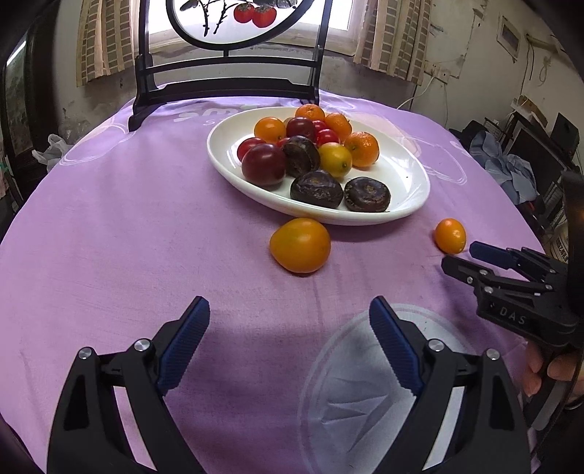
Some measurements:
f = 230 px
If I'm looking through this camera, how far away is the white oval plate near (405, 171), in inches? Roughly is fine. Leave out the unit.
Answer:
10
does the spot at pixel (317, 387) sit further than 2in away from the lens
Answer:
yes
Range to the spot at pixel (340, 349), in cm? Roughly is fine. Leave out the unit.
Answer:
13
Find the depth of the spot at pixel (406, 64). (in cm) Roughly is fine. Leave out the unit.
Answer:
63
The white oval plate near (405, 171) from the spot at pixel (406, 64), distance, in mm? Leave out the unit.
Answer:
833
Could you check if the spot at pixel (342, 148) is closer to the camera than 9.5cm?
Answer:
no
